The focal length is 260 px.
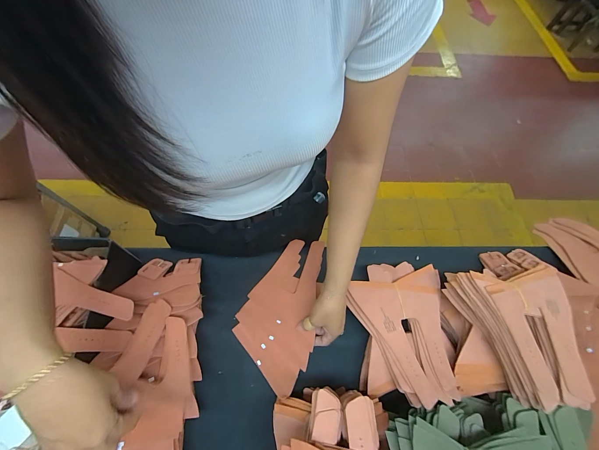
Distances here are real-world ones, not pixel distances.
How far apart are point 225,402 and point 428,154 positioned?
1.719m

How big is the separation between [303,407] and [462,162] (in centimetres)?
176.9

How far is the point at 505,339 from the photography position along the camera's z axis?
0.385 meters

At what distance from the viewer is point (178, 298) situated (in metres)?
0.457

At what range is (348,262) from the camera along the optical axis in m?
0.403

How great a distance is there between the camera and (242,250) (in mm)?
458

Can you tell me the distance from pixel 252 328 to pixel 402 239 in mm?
1122

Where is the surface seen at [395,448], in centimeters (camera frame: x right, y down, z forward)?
(11.5, 26.9, 31.8)

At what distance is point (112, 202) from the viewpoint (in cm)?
136.6

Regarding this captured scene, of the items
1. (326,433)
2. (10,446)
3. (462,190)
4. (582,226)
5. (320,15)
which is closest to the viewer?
(320,15)

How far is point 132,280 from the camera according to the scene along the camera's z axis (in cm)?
49.1

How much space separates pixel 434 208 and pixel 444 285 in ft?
3.856

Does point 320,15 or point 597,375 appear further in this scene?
point 597,375

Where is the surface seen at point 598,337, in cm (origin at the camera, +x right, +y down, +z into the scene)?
(51.5, 19.3, 45.5)

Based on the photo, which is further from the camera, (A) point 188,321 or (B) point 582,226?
(B) point 582,226

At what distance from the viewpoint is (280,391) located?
17.12 inches

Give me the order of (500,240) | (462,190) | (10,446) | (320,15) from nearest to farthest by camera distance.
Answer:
(320,15) < (10,446) < (500,240) < (462,190)

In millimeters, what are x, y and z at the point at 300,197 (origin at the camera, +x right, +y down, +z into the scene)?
(2, -46, 440)

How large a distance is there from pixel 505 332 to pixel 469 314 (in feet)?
0.183

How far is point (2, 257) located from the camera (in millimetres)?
252

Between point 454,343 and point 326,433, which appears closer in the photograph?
point 326,433

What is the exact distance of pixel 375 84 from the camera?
0.273 meters

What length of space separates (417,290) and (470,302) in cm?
8.4
